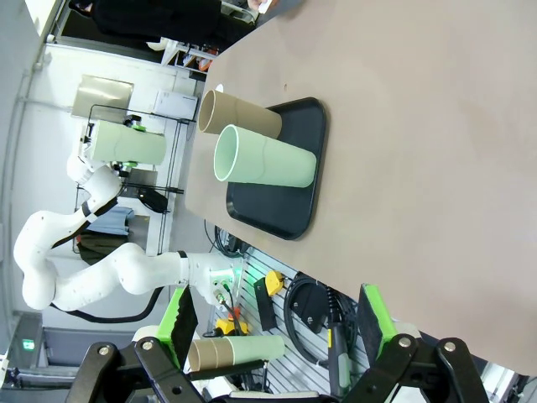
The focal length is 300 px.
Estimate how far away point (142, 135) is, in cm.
62.0
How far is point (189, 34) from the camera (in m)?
2.06
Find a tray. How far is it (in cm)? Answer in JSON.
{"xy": [280, 210], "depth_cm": 59.3}
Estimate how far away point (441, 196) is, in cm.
32.1
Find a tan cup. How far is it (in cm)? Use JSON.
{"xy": [222, 109], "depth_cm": 53.2}
